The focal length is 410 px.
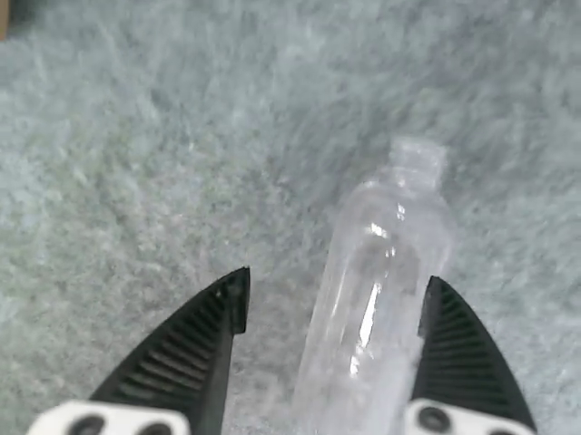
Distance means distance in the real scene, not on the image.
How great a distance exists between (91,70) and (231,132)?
0.167 feet

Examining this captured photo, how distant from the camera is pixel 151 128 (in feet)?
0.486

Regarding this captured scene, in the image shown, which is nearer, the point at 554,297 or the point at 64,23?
the point at 64,23

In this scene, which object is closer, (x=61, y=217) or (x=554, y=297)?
(x=61, y=217)

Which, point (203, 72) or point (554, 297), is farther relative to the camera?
point (554, 297)

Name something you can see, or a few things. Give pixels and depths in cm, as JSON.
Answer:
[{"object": "bottle", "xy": [381, 300], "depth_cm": 17.5}]

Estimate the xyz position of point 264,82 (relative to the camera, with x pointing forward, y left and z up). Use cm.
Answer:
(14.7, 1.2, 4.9)

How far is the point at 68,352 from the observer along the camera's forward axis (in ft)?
0.566

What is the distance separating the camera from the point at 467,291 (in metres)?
0.182

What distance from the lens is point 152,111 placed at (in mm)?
146

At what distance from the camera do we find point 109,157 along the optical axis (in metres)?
0.150

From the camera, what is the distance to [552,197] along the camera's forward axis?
0.172 meters

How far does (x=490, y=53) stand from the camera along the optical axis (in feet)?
0.498

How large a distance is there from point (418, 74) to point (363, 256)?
0.245 feet

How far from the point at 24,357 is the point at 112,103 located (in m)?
0.113

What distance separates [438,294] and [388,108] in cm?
7.3

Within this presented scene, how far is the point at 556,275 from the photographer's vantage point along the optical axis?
0.184 metres

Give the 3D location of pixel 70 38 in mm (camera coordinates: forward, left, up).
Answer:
(138, 77, 60)
